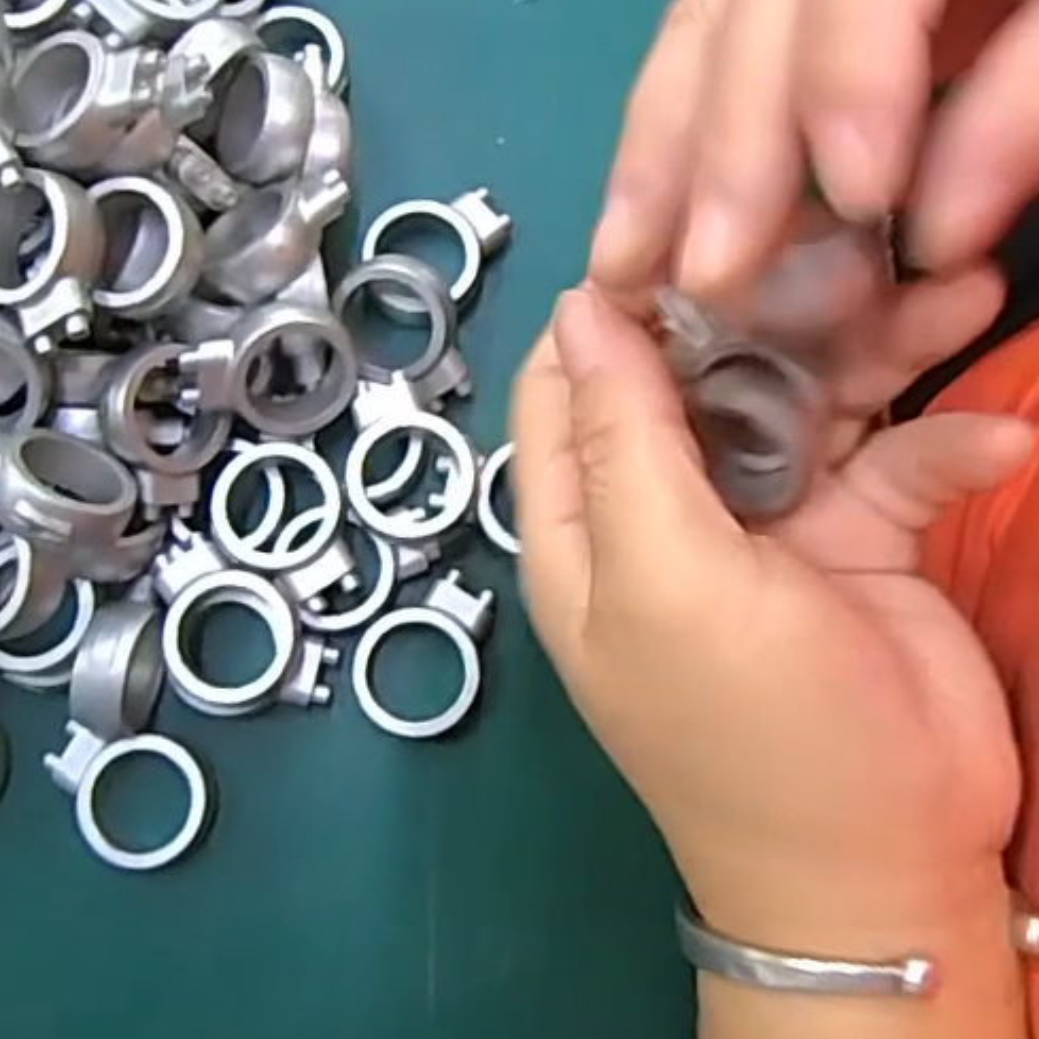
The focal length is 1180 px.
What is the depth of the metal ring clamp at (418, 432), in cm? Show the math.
Endpoints: (401, 373), (401, 545)
Real size ≈ 3.5 cm
Size in pixels = 545 - 373 = 172 px
Depth = focal length * real size / size in pixels = 1180 * 3.5 / 172 = 24.0 cm
